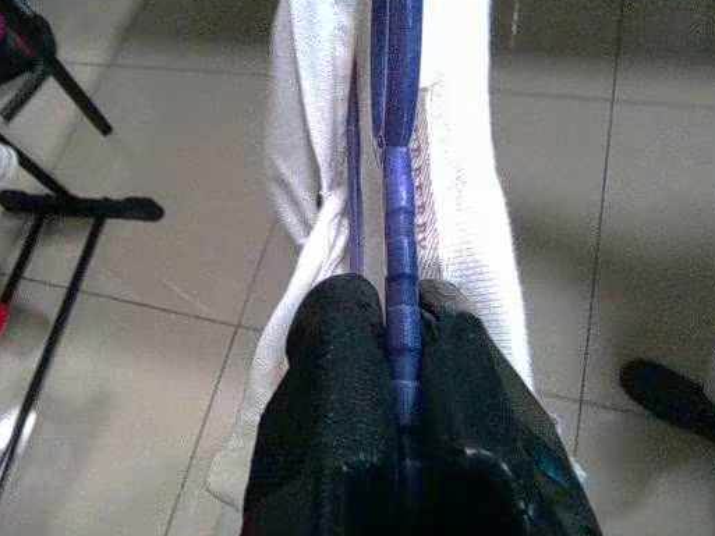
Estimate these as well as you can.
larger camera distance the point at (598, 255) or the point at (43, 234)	the point at (43, 234)
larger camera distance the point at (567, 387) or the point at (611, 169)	the point at (611, 169)
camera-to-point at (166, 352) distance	920 millimeters
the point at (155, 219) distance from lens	1021 millimeters
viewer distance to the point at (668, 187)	934 millimeters
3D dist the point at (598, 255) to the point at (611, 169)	163 millimeters
